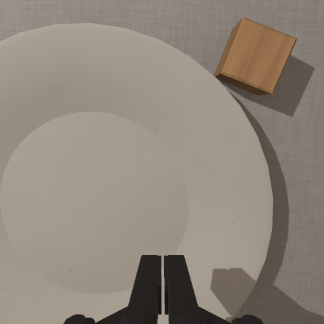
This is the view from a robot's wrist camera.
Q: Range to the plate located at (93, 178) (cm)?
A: approx. 17.8 cm
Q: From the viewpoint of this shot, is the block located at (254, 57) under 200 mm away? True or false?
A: true
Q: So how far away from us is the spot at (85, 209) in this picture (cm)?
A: approx. 18.1 cm
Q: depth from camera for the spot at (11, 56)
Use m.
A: approx. 0.152 m
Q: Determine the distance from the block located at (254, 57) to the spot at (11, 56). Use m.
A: approx. 0.112 m
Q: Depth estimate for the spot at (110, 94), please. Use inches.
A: approx. 6.5 in
